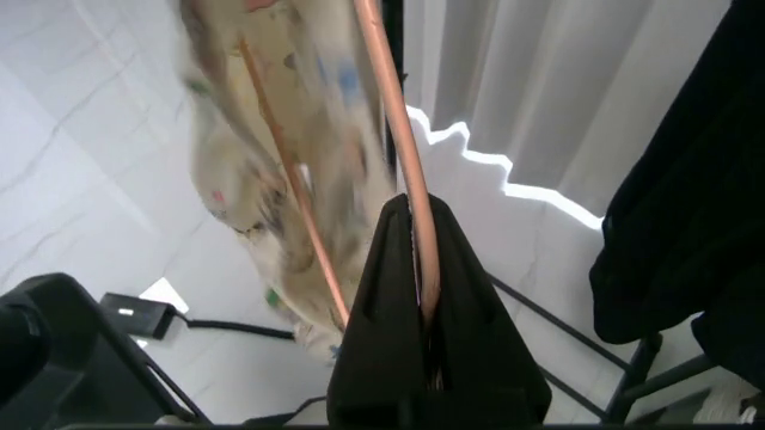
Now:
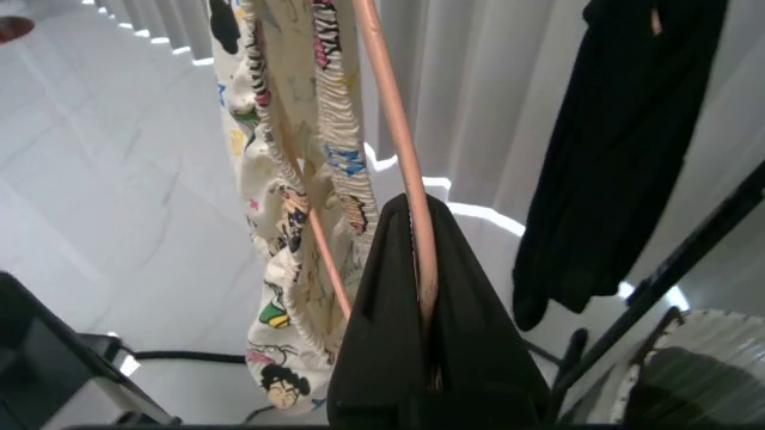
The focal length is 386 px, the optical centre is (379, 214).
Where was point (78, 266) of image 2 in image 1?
[133, 229]
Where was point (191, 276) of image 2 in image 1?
[242, 245]
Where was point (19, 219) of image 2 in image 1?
[79, 177]
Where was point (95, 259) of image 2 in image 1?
[149, 223]
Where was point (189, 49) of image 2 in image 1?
hidden
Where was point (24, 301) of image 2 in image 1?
[87, 312]
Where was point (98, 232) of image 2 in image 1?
[151, 194]
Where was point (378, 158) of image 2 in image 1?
[432, 128]
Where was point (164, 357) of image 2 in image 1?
[217, 327]
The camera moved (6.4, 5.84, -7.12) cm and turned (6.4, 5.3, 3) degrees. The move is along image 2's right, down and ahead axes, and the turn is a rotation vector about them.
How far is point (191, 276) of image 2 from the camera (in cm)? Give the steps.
Match in image 1: (242, 245)
Lens distortion: small
Corrected for the turn = (242, 245) rotated by (-6.4, -5.3, -3) degrees = (201, 300)
Disparity in y = 300 - 276 = 24 px
Pixels from centre = 300 - 214 = 86 px
Depth = (focal length * move down - pixels from centre * move ahead) / disparity = (386 * 5.84 - 86 * (-7.12)) / 24 = (2254.24 - (-612.32)) / 24 = 2866.56 / 24 = 119.4 cm
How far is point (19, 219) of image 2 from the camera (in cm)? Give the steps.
Match in image 1: (79, 177)
Lens distortion: small
Corrected for the turn = (79, 177) rotated by (-6.4, -5.3, -3) degrees = (17, 237)
Disparity in y = 237 - 219 = 18 px
Pixels from centre = 237 - 214 = 23 px
Depth = (focal length * move down - pixels from centre * move ahead) / disparity = (386 * 5.84 - 23 * (-7.12)) / 18 = (2254.24 - (-163.76)) / 18 = 2418 / 18 = 134.3 cm
